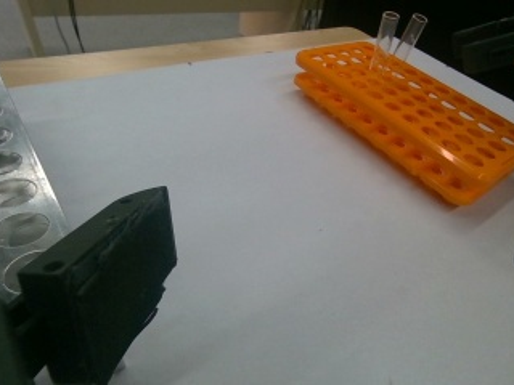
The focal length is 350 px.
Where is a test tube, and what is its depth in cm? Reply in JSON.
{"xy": [418, 20], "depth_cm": 32.4}
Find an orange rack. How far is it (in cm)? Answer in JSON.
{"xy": [456, 145], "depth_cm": 30.5}
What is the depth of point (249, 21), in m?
2.152
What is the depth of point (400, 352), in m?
0.208
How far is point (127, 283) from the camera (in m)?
0.070
